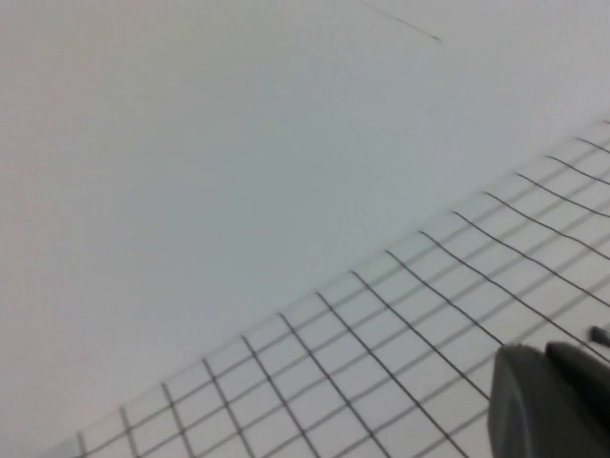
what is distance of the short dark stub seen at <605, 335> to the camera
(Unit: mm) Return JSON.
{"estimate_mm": 513}
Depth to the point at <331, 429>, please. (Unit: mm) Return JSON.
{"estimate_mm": 524}
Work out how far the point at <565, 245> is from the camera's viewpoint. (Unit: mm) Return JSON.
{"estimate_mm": 617}
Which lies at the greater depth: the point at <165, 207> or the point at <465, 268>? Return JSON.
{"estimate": "point at <465, 268>"}
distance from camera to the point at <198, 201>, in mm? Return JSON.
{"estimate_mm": 552}
